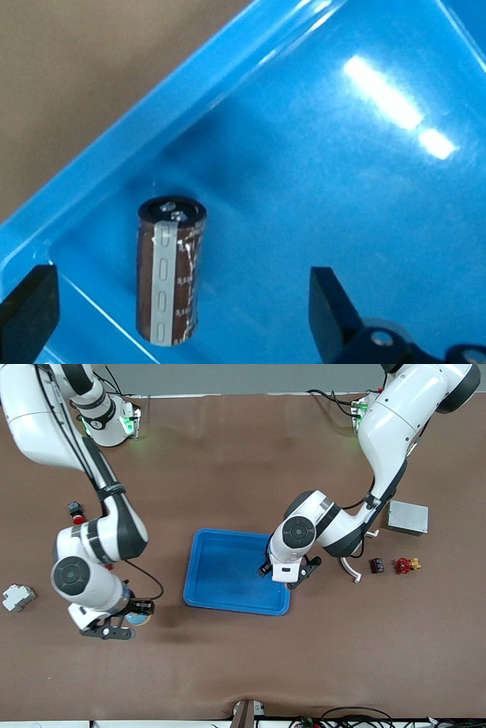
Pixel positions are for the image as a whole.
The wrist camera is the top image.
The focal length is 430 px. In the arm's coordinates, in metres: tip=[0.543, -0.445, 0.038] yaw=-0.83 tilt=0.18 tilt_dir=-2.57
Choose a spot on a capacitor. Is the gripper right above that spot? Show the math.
Capacitor: pixel (171, 270)
Where the gripper would land: (186, 270)
Error right in the picture ≈ -0.006 m
Error up in the picture ≈ 0.000 m
Picture right, in the arm's axes = (cos(yaw), sin(yaw)) = (cos(-0.83), sin(-0.83)) = (0.675, -0.738)
Picture up, in the arm's axes = (-sin(yaw), cos(yaw)) = (0.738, 0.675)
Move = error right × picture right + error up × picture up = -0.006 × (0.675, -0.738) + 0.000 × (0.738, 0.675) = (-0.004, 0.004) m
Goal = tip + move = (0.543, -0.445) + (-0.004, 0.004) = (0.539, -0.441) m
Distance to move = √((-0.004)² + 0.004²) = 0.006 m
Lined up (within 0.02 m)? 0.006 < 0.02, so yes
